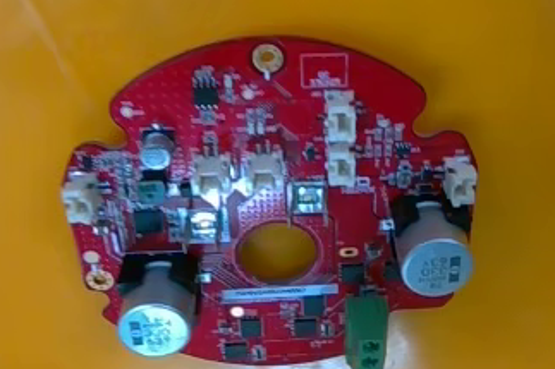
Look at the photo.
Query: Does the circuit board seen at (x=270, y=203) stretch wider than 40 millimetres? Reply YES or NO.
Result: YES.
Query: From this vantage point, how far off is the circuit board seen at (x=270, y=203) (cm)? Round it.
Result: 15 centimetres.
